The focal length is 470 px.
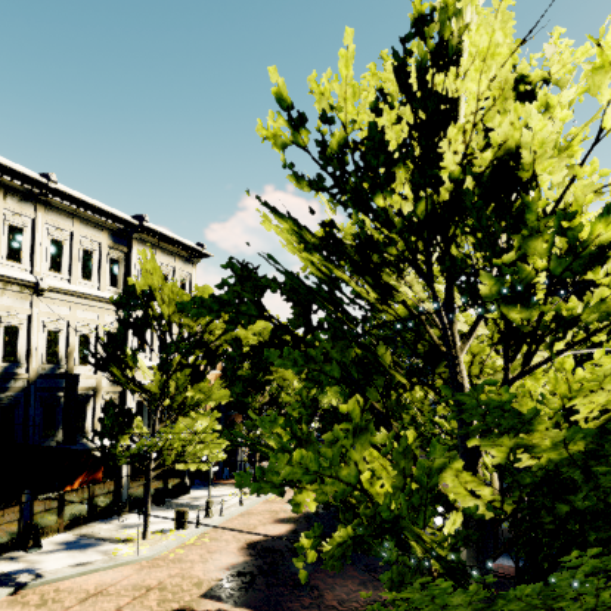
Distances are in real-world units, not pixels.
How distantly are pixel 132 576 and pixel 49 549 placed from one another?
4.19 meters

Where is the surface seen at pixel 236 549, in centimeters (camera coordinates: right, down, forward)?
(-278, 990, 1787)

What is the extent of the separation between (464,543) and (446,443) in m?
10.2

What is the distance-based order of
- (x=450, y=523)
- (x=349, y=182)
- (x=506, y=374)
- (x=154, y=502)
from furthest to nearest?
(x=154, y=502) → (x=349, y=182) → (x=506, y=374) → (x=450, y=523)

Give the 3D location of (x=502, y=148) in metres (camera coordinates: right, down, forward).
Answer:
(1.77, -1.38, 4.53)

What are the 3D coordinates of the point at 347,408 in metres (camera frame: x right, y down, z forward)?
(0.29, 0.71, 3.17)

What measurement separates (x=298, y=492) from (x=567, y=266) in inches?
104

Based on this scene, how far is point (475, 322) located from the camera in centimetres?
517

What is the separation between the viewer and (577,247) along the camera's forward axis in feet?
11.8

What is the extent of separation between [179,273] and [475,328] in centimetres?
2347

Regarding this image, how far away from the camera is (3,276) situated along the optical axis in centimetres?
1705

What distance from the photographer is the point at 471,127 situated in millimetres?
4755

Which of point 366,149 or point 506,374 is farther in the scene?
point 366,149

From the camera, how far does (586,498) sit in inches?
141

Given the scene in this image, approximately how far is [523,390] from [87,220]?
66.9 ft

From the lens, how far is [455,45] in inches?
173

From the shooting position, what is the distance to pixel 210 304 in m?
4.47

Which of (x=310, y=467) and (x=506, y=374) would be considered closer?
(x=310, y=467)

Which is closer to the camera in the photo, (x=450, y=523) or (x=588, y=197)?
(x=588, y=197)

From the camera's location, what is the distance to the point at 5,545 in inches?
639

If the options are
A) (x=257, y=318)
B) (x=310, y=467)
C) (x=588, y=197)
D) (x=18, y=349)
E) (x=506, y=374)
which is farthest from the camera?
(x=18, y=349)

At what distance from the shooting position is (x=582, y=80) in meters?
3.25

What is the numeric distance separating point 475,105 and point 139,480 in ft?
76.4
